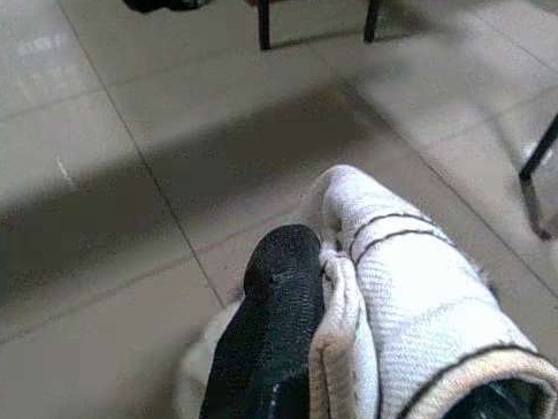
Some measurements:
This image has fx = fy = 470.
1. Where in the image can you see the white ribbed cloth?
<417, 317>
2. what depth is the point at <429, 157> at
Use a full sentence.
As far as I can tell, the point at <429, 157> is 1032 millimeters from the camera.
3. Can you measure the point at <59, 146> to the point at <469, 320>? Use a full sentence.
The distance separating the point at <59, 146> and the point at <469, 320> is roughly 1089 millimeters.
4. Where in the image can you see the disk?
I don't see the disk anywhere in the frame.
